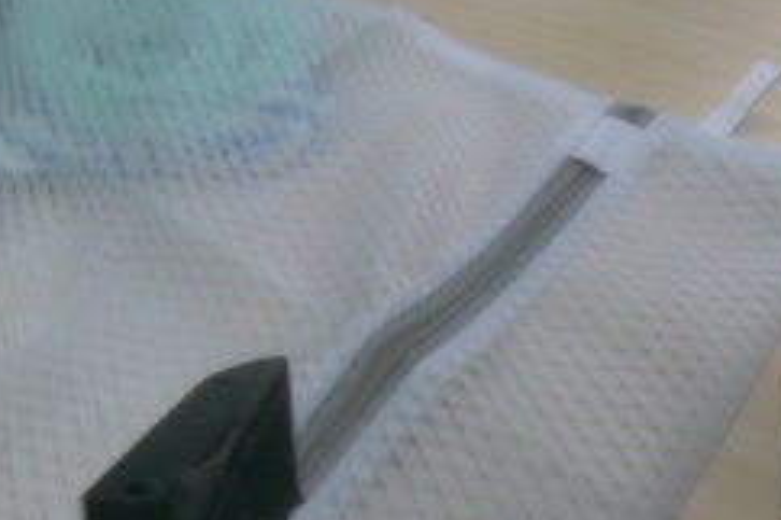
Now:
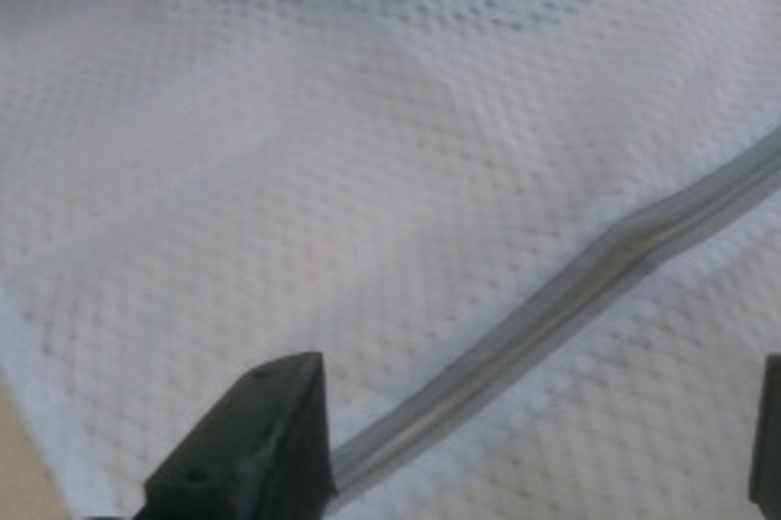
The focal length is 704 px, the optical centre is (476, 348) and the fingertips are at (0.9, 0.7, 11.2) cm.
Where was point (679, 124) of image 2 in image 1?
[424, 233]
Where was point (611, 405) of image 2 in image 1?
[390, 504]
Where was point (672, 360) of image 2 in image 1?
[438, 449]
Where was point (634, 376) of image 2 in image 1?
[406, 472]
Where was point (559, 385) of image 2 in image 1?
[344, 497]
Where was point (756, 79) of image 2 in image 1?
[493, 178]
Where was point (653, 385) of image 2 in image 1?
[424, 477]
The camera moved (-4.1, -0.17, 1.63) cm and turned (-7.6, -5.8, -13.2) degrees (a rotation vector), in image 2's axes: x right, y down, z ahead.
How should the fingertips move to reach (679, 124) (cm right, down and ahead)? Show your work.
Match in image 1: (424, 233)
Lens distortion: small
Corrected for the turn = (424, 233) rotated by (7.6, 5.8, 13.2) degrees = (534, 134)
Parallax in x = 534 − 679 = -145 px
Pixels from centre = 534 − 476 = 58 px
Depth = (focal length × move right − pixels from centre × move ahead) / parallax = (704 × (-4.1) − 58 × 1.63) / (-145) = (-2886.4 − 94.54) / (-145) = -2980.94 / (-145) = 20.6 cm
Right of the camera = (x − centre x) × depth / focal length = (679 − 476) × 20.6 / 704 = 5.9 cm
Down from the camera = (y − centre y) × depth / focal length = (124 − 348) × 20.6 / 704 = -6.6 cm
Offset = (right, down, depth) − fingertips = (5.9, -6.6, 20.6) − (0.9, 0.7, 11.2) = (5.0, -7.3, 9.4) cm
Would the fingertips close on that exact spot? no
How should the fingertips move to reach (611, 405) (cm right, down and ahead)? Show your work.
Match in image 1: (390, 504)
Lens distortion: small
Corrected for the turn = (390, 504) rotated by (7.6, 5.8, 13.2) degrees = (440, 393)
Parallax in x = 440 − 611 = -171 px
Pixels from centre = 440 − 476 = -36 px
Depth = (focal length × move right − pixels from centre × move ahead) / parallax = (704 × (-4.1) − (-36) × 1.63) / (-171) = (-2886.4 − (-58.68)) / (-171) = -2827.72 / (-171) = 16.5 cm
Right of the camera = (x − centre x) × depth / focal length = (611 − 476) × 16.5 / 704 = 3.2 cm
Down from the camera = (y − centre y) × depth / focal length = (405 − 348) × 16.5 / 704 = 1.3 cm
Offset = (right, down, depth) − fingertips = (3.2, 1.3, 16.5) − (0.9, 0.7, 11.2) = (2.3, 0.6, 5.3) cm
Would the fingertips close on that exact spot? no
